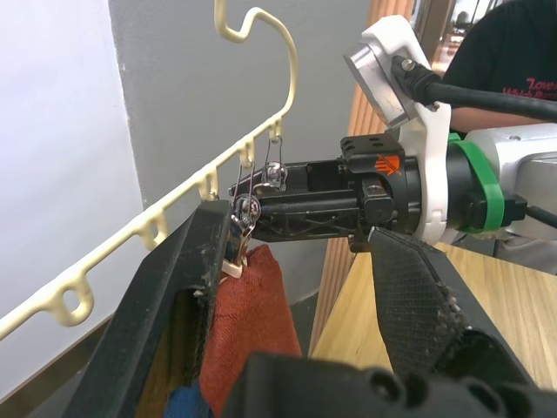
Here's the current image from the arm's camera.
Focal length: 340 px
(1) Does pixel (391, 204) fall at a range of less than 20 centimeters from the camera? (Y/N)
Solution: Y
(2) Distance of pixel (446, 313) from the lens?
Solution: 6.5 centimeters
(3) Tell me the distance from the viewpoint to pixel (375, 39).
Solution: 13.6 centimeters
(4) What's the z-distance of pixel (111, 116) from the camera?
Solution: 85.5 centimeters
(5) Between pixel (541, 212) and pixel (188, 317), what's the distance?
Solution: 16.4 centimeters
